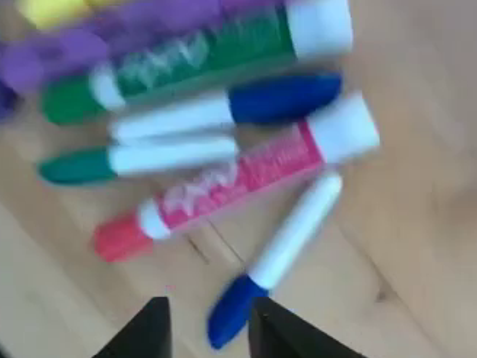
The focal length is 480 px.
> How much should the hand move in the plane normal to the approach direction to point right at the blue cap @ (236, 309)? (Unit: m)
right: 0.015; down: 0.040
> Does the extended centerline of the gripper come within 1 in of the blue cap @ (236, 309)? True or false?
false
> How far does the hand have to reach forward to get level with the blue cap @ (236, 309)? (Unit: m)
0.080
